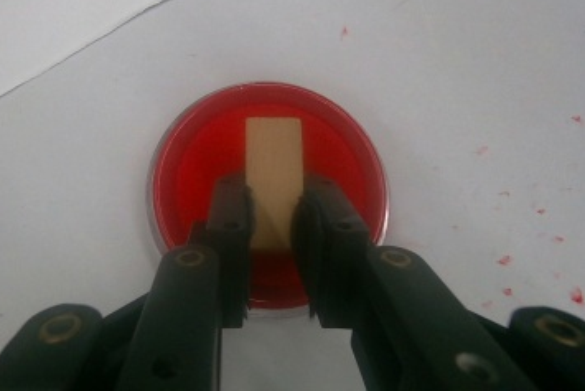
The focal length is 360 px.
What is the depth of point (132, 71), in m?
0.139
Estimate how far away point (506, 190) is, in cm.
13.7
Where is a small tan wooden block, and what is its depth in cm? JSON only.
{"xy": [274, 132], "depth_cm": 9.5}
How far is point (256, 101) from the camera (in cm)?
12.5
